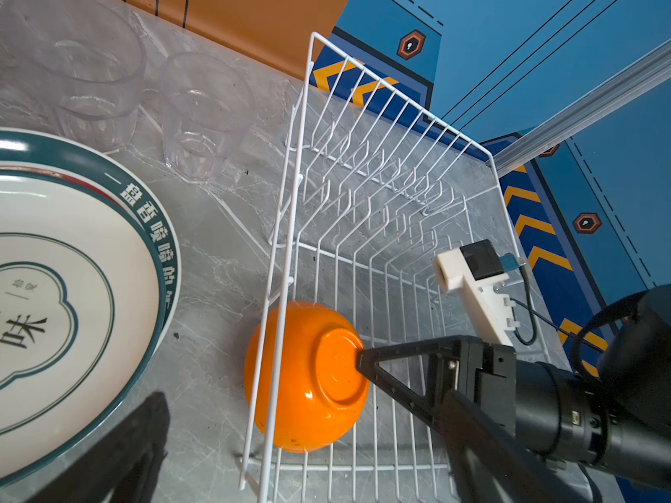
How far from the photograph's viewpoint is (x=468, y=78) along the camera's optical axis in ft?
1.866

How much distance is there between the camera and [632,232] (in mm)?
621

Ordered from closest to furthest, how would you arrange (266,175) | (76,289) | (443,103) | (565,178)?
(76,289) < (266,175) < (443,103) < (565,178)

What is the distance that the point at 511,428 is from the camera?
0.187 m

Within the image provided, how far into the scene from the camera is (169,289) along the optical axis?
0.208 metres

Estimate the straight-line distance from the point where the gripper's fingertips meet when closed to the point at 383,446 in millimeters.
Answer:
270

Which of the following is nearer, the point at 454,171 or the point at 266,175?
the point at 266,175

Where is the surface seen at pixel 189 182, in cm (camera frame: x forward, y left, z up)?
(29.0, 15.9, 7.0)

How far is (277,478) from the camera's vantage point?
231mm

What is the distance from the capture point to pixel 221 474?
0.220 metres

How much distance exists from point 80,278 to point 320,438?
20.3cm

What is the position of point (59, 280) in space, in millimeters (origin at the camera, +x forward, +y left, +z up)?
(177, 192, -19)

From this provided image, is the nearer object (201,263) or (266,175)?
(201,263)

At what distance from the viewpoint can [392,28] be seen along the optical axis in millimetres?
453

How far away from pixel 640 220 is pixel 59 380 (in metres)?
0.896

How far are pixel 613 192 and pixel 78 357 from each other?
901 millimetres

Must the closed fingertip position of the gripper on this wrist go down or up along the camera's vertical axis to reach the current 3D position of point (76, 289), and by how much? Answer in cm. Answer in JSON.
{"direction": "up", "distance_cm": 2.5}

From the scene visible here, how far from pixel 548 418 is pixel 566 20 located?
0.601 m

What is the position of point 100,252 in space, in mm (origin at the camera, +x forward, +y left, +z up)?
(195, 178, 0)

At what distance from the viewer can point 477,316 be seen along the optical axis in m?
0.238

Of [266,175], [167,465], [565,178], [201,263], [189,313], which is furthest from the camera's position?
[565,178]

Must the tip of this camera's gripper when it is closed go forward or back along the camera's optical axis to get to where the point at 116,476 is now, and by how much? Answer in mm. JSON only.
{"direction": "back", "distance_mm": 32}

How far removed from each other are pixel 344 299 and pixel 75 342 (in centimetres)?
25.8

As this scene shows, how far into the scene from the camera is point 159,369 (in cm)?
21.8

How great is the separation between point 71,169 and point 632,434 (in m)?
0.419

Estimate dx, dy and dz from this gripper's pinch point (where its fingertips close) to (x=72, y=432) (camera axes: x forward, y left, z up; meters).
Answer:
(0.056, 0.142, -0.049)
